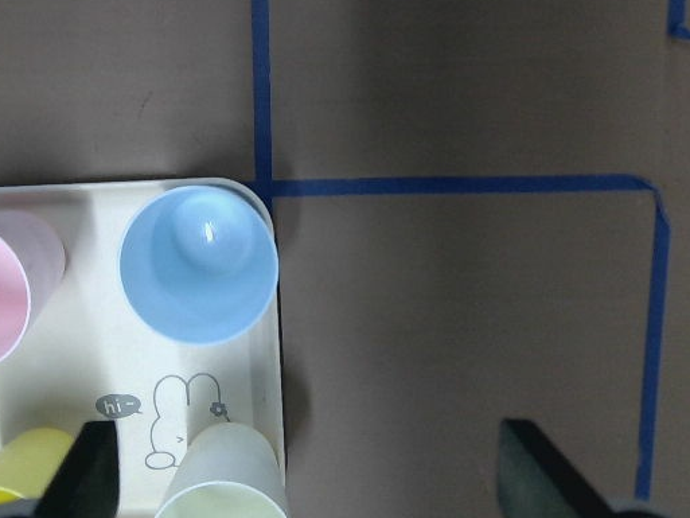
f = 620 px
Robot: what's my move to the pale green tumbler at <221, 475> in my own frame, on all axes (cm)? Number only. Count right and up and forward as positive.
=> [-3.7, -9.8, 15.2]
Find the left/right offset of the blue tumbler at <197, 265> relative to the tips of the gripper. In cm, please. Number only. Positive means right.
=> -5.6
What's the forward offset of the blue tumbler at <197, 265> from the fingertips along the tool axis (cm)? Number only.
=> 22.0
